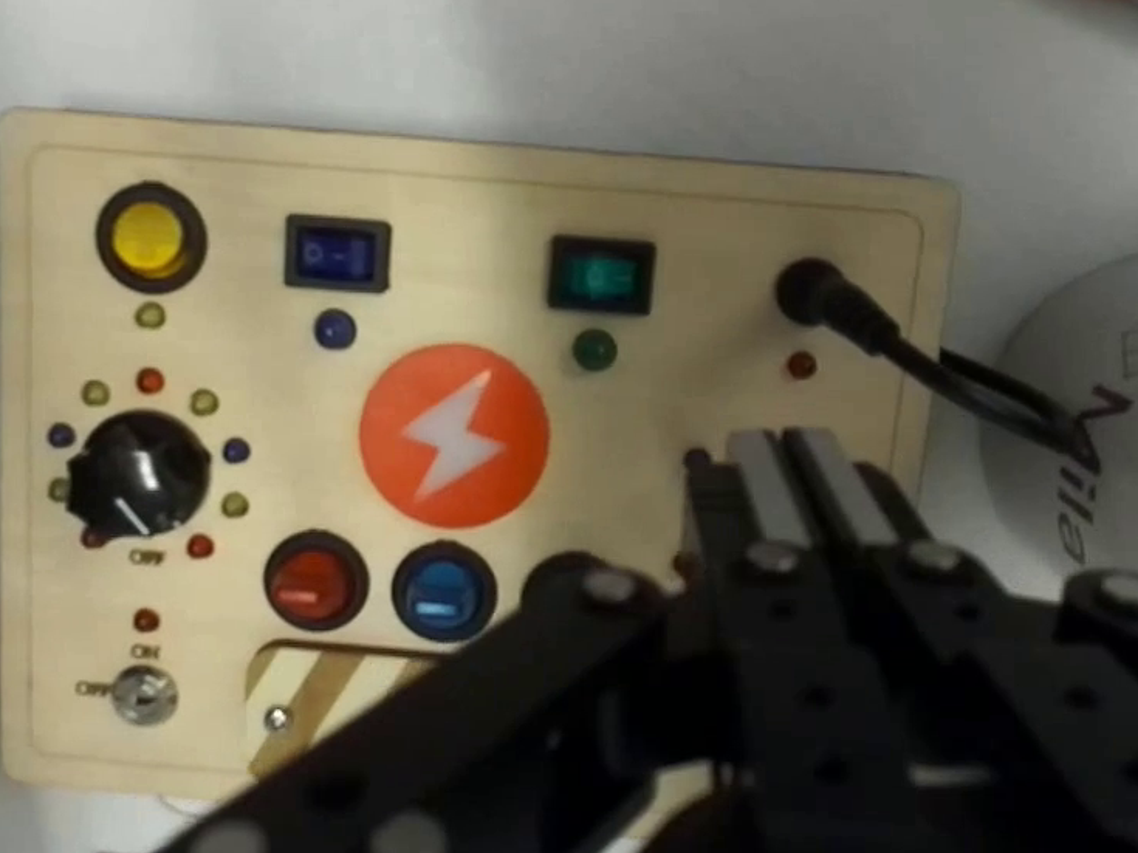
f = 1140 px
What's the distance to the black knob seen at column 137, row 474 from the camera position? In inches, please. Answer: 9 inches
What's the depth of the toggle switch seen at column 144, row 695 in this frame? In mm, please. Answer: 249 millimeters
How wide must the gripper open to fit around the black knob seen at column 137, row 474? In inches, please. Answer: 1 inch
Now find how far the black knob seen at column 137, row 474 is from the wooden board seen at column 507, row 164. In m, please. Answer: 0.10 meters
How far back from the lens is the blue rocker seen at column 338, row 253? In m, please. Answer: 0.23 meters
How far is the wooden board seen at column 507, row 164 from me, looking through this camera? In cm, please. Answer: 23 centimeters
